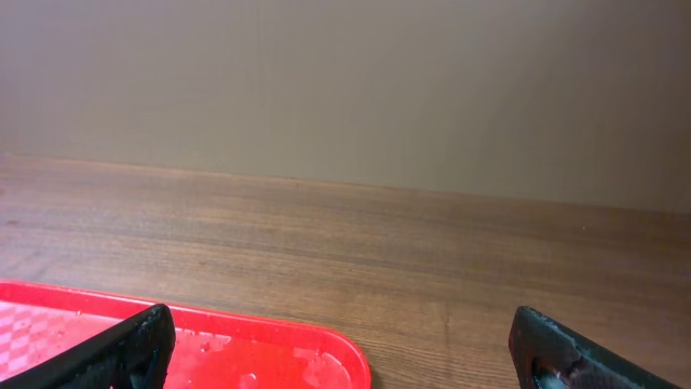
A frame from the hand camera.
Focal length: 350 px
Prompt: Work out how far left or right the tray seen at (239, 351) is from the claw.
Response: Left 3.5 in

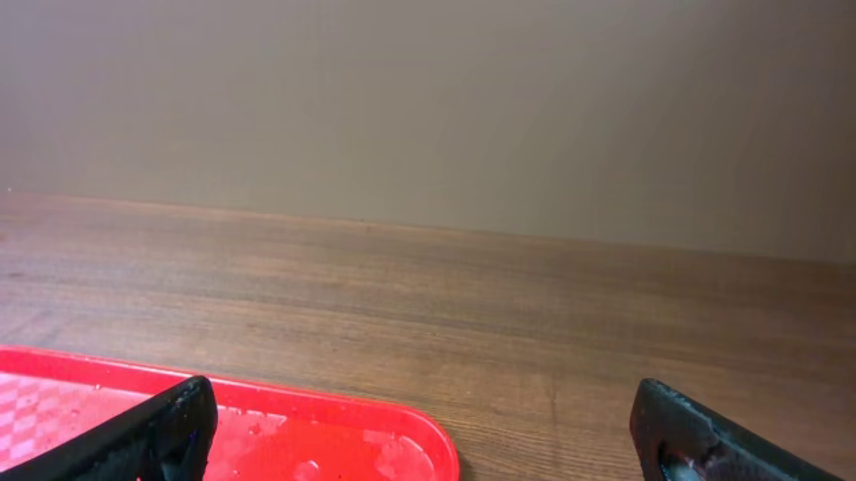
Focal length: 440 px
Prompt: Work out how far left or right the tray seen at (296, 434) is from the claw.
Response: Left 3.5 in

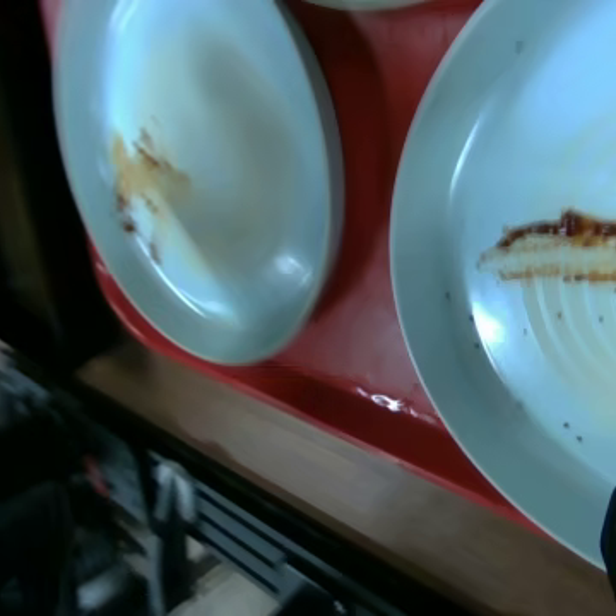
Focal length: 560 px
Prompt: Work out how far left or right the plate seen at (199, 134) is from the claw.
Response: Left 2.5 in

